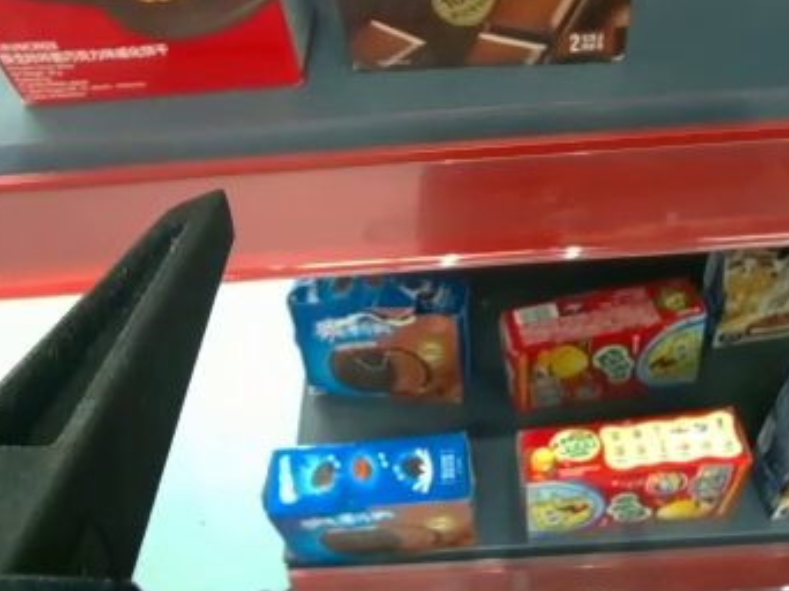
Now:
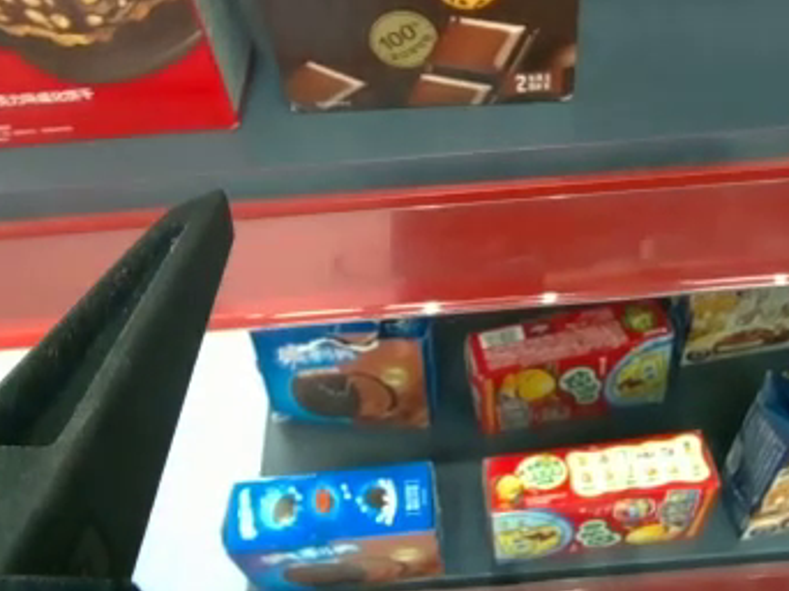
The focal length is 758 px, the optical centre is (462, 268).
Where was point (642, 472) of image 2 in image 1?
[675, 446]
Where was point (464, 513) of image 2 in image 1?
[499, 483]
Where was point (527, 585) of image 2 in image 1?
[553, 558]
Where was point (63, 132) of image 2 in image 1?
[137, 88]
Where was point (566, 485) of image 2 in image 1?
[599, 458]
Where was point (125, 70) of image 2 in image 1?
[199, 27]
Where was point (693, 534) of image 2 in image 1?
[723, 511]
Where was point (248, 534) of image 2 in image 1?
[288, 499]
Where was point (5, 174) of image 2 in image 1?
[84, 125]
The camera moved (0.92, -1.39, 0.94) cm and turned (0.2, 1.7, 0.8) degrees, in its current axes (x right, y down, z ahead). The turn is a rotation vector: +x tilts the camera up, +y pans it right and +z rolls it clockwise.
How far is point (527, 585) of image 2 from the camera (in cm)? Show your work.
Match in image 1: (553, 558)
Lens distortion: small
Without the rotation = (553, 558) rotated by (-0.2, -1.7, -0.8) degrees = (534, 559)
Disparity in y = 559 - 585 = -26 px
Pixels from centre = 559 - 268 = 291 px
Depth = (focal length * move down - pixels from centre * move ahead) / disparity = (758 * (-1.39) - 291 * 0.94) / (-26) = (-1053.62 - 273.54) / (-26) = -1327.16 / (-26) = 51.0 cm
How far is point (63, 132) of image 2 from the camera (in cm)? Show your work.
Match in image 1: (137, 88)
Lens distortion: small
Without the rotation = (137, 88) rotated by (-0.2, -1.7, -0.8) degrees = (108, 93)
Disparity in x = 108 - 63 = 45 px
Pixels from centre = 108 - 462 = -354 px
Depth = (focal length * move right - pixels from centre * move ahead) / disparity = (758 * 0.92 - (-354) * 0.94) / 45 = (697.36 - (-332.76)) / 45 = 1030.12 / 45 = 22.9 cm
